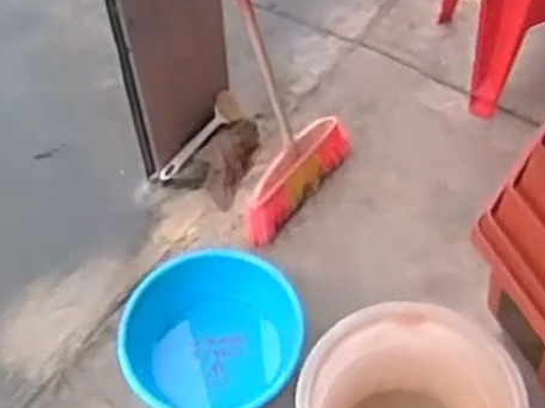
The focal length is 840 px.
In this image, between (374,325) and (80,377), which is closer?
(374,325)

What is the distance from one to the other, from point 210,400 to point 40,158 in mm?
703

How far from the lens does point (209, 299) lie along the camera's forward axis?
1.523 m

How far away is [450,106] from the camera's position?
196.6 centimetres

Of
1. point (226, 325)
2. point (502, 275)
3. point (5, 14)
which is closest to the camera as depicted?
point (502, 275)

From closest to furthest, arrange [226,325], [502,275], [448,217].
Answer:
1. [502,275]
2. [226,325]
3. [448,217]

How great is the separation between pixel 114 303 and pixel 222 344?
0.262 meters

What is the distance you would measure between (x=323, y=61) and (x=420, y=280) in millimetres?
638

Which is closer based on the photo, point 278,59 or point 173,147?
point 173,147

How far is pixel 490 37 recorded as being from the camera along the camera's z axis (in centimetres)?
175.6

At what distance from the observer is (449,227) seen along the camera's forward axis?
5.492 feet

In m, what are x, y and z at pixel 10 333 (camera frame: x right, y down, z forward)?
(-0.496, 0.246, 1.611)

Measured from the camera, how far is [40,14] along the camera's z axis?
6.549 ft

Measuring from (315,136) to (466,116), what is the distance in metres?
0.437

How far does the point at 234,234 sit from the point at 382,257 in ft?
1.000

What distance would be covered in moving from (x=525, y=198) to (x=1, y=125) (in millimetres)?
1182

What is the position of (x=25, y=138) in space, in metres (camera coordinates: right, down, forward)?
(-0.544, -0.146, 1.867)

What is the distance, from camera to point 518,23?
1.730 m

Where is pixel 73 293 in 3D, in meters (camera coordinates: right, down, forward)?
(-0.394, 0.177, 1.679)

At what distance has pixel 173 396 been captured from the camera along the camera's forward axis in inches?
59.29

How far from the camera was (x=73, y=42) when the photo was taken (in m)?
2.066

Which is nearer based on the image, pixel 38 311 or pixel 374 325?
pixel 374 325

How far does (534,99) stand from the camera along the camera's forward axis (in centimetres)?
204.0
